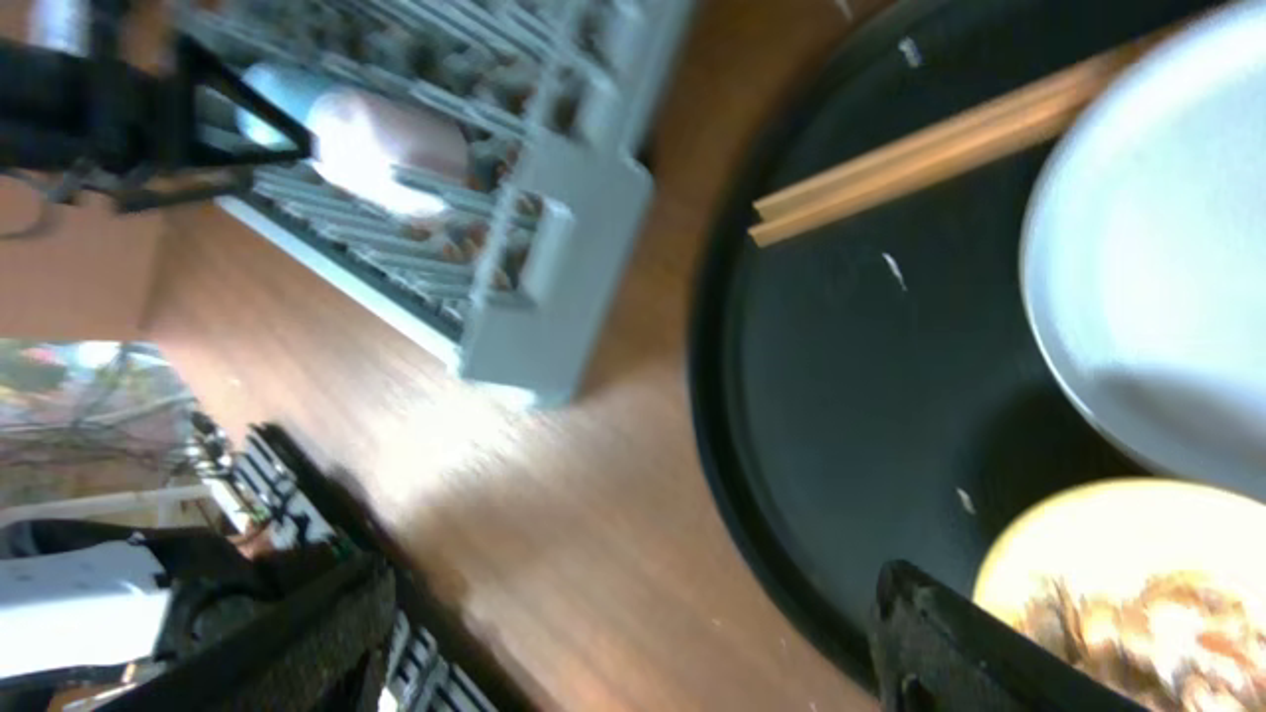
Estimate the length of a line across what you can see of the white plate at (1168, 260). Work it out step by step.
Real size ≈ 16.2 cm
Edge pixels: (1142, 60), (1142, 461)
Apparent size = 461 − 60 = 401 px
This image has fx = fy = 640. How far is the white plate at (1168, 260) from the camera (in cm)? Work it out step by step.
Distance from the camera = focal length × real size / apparent size = 640 × 16.2 / 401 = 25.9 cm
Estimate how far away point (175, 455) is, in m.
2.420
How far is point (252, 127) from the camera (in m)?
0.345
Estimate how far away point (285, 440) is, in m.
0.641
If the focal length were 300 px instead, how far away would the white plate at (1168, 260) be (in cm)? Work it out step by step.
Distance from the camera = focal length × real size / apparent size = 300 × 16.2 / 401 = 12.1 cm
